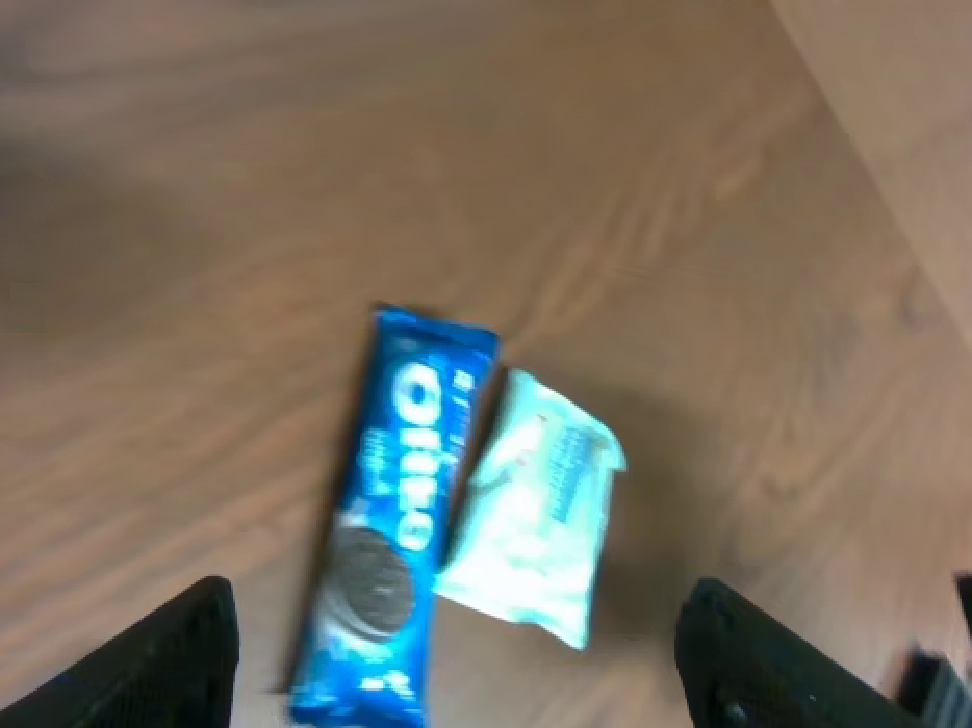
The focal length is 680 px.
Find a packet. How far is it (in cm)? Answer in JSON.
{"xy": [521, 568], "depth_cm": 33.3}
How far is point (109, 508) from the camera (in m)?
0.27
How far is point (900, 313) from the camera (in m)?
0.67
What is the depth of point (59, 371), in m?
0.28
